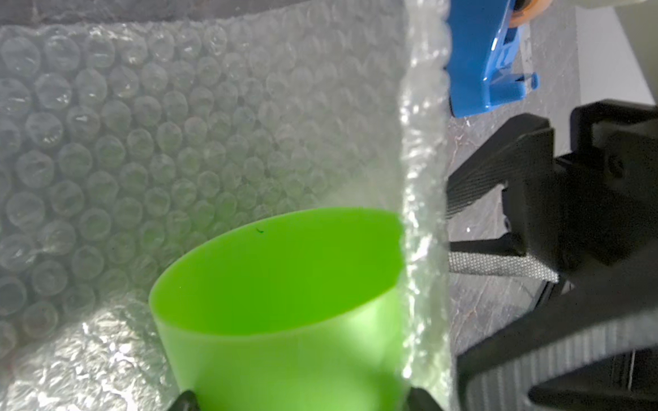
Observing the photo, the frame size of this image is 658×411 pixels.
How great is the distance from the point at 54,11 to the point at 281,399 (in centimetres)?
11.3

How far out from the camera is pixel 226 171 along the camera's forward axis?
0.473 feet

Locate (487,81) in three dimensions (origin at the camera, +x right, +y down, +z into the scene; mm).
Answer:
(102, -76, 254)

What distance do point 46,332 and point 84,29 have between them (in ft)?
0.275

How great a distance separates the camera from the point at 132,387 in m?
0.125

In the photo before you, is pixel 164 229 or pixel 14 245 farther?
pixel 164 229

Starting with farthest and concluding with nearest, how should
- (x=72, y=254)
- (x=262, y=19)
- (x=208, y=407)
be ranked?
(x=262, y=19) → (x=72, y=254) → (x=208, y=407)

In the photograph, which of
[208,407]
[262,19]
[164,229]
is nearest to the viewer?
[208,407]

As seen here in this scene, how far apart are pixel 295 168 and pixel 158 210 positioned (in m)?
0.064

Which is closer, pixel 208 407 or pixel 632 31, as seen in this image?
pixel 208 407

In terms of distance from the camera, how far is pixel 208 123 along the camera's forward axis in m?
0.137

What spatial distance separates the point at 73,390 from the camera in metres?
0.112

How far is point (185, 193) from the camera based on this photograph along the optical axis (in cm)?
13.3

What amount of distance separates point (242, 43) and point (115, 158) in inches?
2.53

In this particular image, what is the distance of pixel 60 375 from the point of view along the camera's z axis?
109 mm

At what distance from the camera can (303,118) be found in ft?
0.562

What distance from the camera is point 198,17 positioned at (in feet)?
0.429

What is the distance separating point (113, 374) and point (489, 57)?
9.94 inches

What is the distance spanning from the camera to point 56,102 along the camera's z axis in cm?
10.2

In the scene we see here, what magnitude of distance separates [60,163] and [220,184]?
0.053m

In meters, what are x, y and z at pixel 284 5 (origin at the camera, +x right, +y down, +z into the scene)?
(-0.020, -0.080, 0.158)

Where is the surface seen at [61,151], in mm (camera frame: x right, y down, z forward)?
(-78, -15, 104)

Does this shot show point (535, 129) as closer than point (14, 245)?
No
